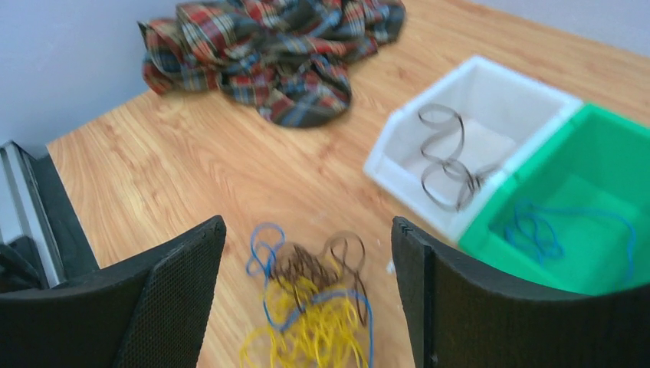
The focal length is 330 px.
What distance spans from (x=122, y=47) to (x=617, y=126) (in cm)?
64.9

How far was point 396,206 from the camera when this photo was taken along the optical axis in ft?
1.173

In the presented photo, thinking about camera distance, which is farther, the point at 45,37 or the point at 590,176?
the point at 45,37

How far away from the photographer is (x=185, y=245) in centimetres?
10.5

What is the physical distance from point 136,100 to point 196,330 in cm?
52.3

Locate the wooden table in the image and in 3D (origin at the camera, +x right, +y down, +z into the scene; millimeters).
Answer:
[153,169], at (-223, -17, 435)

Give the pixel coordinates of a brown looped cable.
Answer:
(444, 165)

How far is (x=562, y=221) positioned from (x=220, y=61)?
46.2cm

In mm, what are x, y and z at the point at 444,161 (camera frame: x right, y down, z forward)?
(142, -24, 383)

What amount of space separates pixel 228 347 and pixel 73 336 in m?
0.265

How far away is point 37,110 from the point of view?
0.498 meters

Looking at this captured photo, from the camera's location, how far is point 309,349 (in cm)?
26.7

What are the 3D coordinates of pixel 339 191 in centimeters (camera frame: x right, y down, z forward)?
(2.0, 1.0, 37.9)

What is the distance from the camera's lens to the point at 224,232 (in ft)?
0.492

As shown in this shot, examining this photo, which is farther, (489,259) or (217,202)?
(217,202)

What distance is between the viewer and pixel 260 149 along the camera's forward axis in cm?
43.2

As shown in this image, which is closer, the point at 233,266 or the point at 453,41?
the point at 233,266

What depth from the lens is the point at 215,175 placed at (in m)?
0.414

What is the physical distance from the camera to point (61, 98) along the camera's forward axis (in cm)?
50.9

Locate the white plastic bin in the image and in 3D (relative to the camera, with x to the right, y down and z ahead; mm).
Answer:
(406, 188), at (83, 6, 322)
